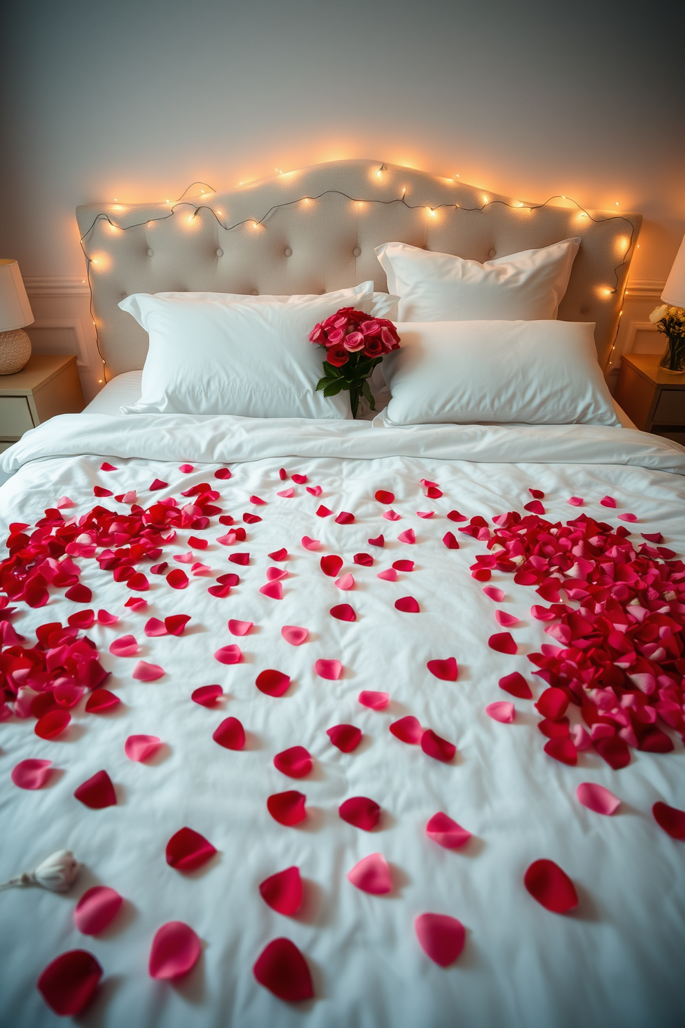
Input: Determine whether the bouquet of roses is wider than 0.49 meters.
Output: nope
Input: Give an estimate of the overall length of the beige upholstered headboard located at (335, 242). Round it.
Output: 1.8 meters
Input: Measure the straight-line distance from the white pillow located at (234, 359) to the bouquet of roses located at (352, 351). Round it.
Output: 0.3 meters
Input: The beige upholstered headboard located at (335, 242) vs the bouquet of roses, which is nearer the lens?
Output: the bouquet of roses
